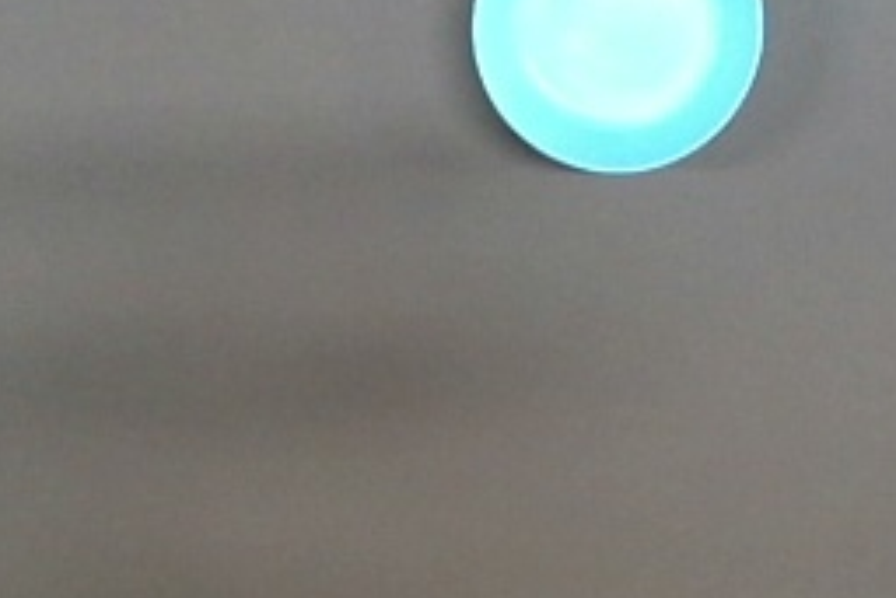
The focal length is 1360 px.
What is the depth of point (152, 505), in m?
0.649
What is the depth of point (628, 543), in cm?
64.4
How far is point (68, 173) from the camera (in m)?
0.619
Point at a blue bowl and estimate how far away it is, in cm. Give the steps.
Location: (621, 5)
Edge pixels: (474, 27), (761, 27)
Size in pixels = 761 − 474 = 287 px
Real size ≈ 12.1 cm
Distance from the camera = focal length × real size / size in pixels = 1360 × 12.1 / 287 = 57.3 cm
